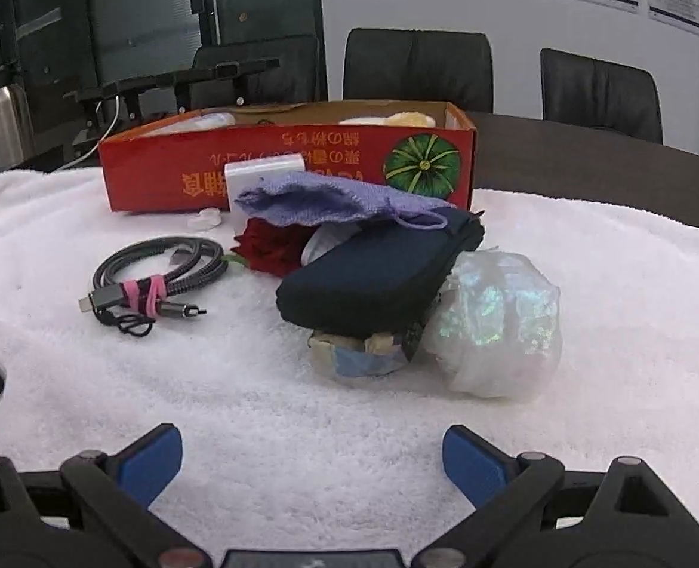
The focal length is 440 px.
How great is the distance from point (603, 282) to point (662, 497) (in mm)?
220

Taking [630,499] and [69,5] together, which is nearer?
[630,499]

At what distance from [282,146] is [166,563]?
0.307 m

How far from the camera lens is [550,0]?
210.1 centimetres

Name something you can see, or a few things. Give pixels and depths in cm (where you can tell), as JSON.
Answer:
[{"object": "white towel", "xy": [612, 311], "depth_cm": 22.6}, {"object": "dark blue case", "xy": [373, 281], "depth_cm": 17.1}, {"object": "white charger", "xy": [262, 174]}, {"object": "steel flask", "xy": [3, 126], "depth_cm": 71.9}, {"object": "shiny crumpled wrap", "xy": [498, 323], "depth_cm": 15.1}, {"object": "purple knit pouch", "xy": [325, 200], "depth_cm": 21.1}]

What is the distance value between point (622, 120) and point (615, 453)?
5.137ft

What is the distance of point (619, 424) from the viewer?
156 mm

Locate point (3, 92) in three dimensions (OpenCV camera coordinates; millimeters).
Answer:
(-755, -457, 697)

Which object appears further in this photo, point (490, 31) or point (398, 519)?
point (490, 31)

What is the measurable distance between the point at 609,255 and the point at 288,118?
15.66 inches

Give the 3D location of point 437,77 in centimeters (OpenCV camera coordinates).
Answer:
(28.6, -65.5, 127.8)

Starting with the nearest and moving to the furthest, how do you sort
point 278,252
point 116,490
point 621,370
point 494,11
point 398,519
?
point 116,490 < point 398,519 < point 621,370 < point 278,252 < point 494,11

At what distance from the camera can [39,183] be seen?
0.480 m

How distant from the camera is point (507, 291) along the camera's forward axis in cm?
15.5

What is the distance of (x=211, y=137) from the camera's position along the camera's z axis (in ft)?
1.061

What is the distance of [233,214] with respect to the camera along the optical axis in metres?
0.327

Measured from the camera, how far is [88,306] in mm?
229

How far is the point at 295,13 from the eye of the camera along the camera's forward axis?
2565 millimetres
